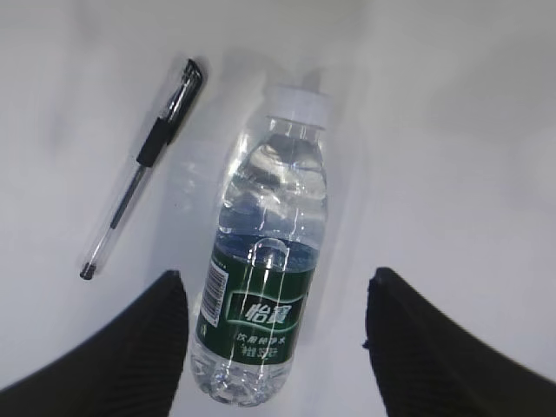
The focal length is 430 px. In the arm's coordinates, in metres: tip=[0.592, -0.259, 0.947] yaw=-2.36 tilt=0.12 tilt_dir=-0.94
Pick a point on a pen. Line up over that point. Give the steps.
Pen: at (168, 121)
Spot straight below the gripper: (267, 182)
Error right in the picture ≈ -0.057 m
Error up in the picture ≈ 0.025 m
Picture right, in the arm's axes = (cos(yaw), sin(yaw)) = (cos(-2.36), sin(-2.36)) = (-0.710, -0.704)
Picture up, in the arm's axes = (-sin(yaw), cos(yaw)) = (0.704, -0.710)
Move = error right · picture right + error up · picture up = -0.057 · (-0.710, -0.704) + 0.025 · (0.704, -0.710) = (0.058, 0.022) m
Goal = tip + move = (0.592, -0.259) + (0.058, 0.022) = (0.650, -0.237) m
Length of the move = √(0.058² + 0.022²) = 0.062 m
Lined up already (within 0.02 m)? 0.062 ≥ 0.02, so no
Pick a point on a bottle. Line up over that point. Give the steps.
Bottle: at (273, 212)
Spot straight below the gripper: (267, 182)
Error right in the picture ≈ 0.003 m
Error up in the picture ≈ -0.014 m
Picture right, in the arm's axes = (cos(yaw), sin(yaw)) = (cos(-2.36), sin(-2.36)) = (-0.710, -0.704)
Picture up, in the arm's axes = (-sin(yaw), cos(yaw)) = (0.704, -0.710)
Move = error right · picture right + error up · picture up = 0.003 · (-0.710, -0.704) + (-0.014) · (0.704, -0.710) = (-0.012, 0.008) m
Goal = tip + move = (0.592, -0.259) + (-0.012, 0.008) = (0.580, -0.251) m
Length of the move = √((-0.012)² + 0.008²) = 0.014 m
Lined up already (within 0.02 m)? 0.014 < 0.02, so yes
